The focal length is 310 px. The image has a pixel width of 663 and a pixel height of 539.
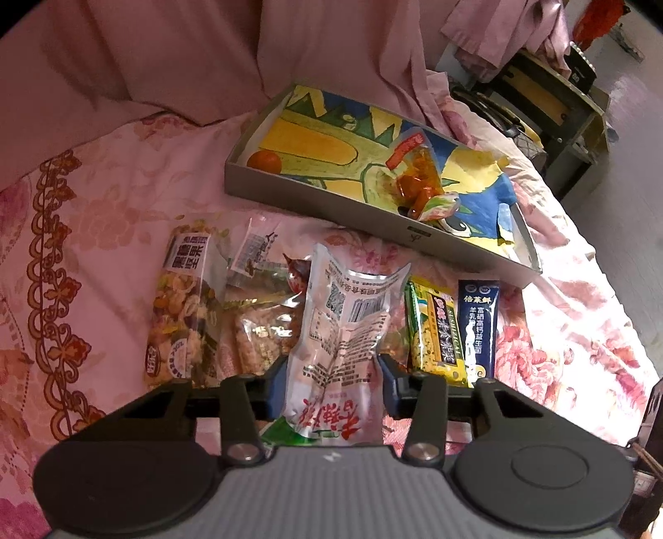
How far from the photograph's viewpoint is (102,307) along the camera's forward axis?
6.46 inches

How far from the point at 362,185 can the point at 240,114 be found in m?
0.196

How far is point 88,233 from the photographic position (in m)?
0.183

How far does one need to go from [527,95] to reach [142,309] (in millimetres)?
1019

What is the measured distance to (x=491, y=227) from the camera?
36.6cm

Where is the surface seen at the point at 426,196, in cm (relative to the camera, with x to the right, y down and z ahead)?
(9.6, -9.4, 29.9)

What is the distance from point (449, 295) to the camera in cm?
28.8

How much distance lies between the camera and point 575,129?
550 mm

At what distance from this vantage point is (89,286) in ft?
0.545

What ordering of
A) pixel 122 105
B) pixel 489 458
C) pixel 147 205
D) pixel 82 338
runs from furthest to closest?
pixel 122 105 → pixel 147 205 → pixel 82 338 → pixel 489 458

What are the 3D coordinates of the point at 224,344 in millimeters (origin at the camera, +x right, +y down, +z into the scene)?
(-68, 36, 182)

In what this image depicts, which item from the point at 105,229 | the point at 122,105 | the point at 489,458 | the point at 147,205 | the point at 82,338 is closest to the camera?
the point at 489,458

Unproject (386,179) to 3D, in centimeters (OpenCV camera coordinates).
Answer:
(6.4, -12.9, 35.0)

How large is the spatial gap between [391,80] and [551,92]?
0.546m

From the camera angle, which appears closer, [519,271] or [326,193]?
[326,193]

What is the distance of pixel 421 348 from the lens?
0.734 feet

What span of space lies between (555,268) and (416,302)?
320 mm

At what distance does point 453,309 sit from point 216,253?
213 millimetres

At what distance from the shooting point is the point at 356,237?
0.284 meters

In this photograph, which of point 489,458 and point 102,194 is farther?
point 102,194

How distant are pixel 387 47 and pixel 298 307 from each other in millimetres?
484

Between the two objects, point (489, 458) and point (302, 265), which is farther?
point (302, 265)

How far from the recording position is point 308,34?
1.221 feet
